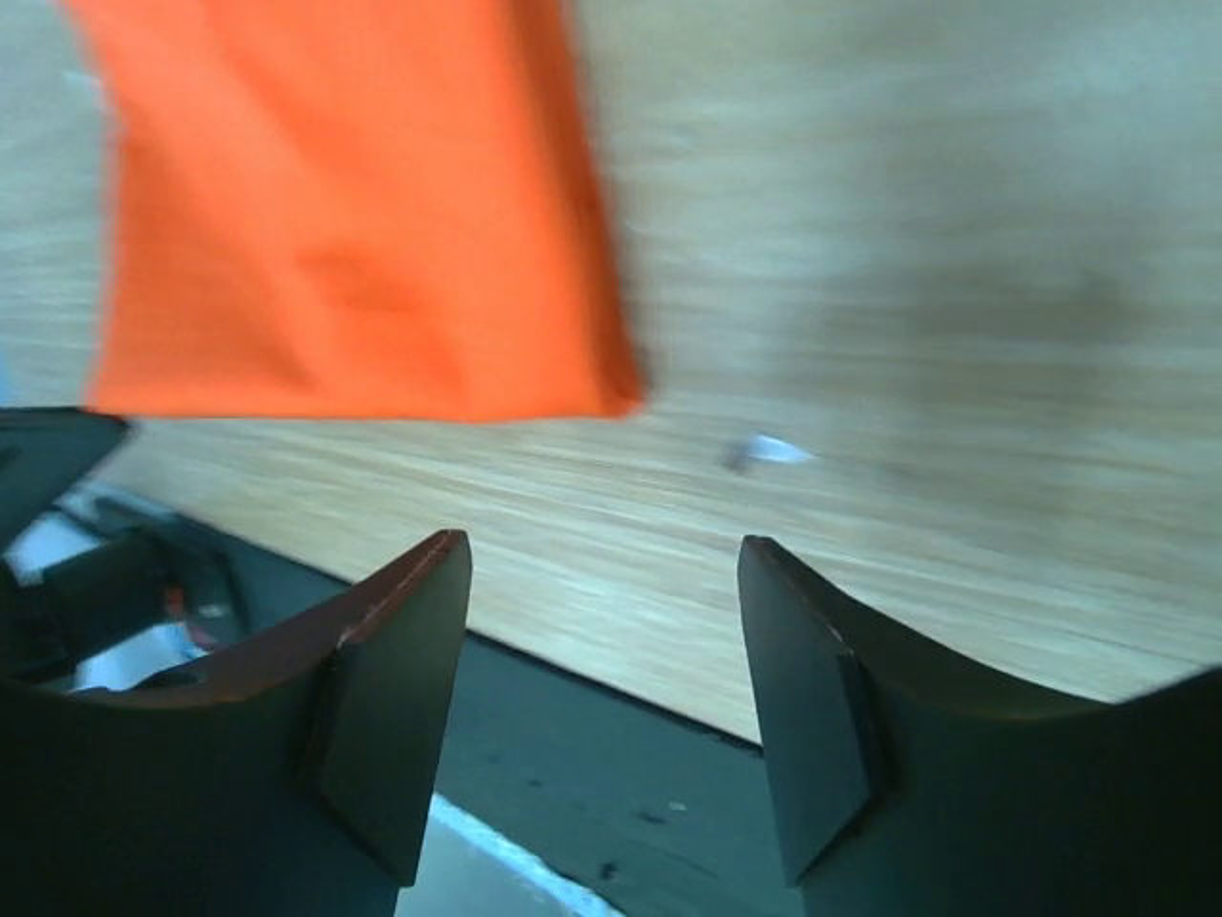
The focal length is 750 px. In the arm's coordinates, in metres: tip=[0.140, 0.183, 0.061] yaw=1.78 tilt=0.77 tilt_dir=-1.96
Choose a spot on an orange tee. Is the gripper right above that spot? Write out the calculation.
Orange tee: pixel (358, 220)
Where the gripper would land: (733, 457)
Offset right in the image ~ -0.124 m
Offset up in the image ~ 0.046 m
Image right, in the arm's axes = (cos(yaw), sin(yaw)) = (cos(1.78), sin(1.78)) = (-0.208, 0.978)
Image up, in the arm's axes = (-sin(yaw), cos(yaw)) = (-0.978, -0.208)
Move = offset right * image right + offset up * image up = -0.124 * (-0.208, 0.978) + 0.046 * (-0.978, -0.208) = (-0.019, -0.131) m
Target = tip + move = (0.140, 0.183) + (-0.019, -0.131) = (0.121, 0.052) m
Distance to move = sqrt((-0.019)**2 + (-0.131)**2) = 0.132 m
Lined up (within 0.02 m)? 0.132 >= 0.02, so no
